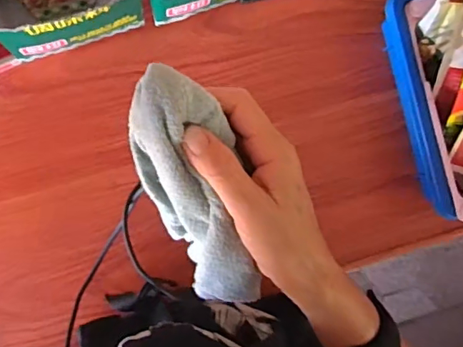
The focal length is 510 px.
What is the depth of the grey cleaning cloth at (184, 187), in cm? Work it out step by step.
Edges: (166, 64), (210, 300)
Actual span ≈ 15.0 cm
Span in the image = sqrt((210 - 166)^2 + (300 - 64)^2) = 240 px
Distance from the camera = focal length * actual span / span in the image = 510 * 15.0 / 240 = 31.9 cm
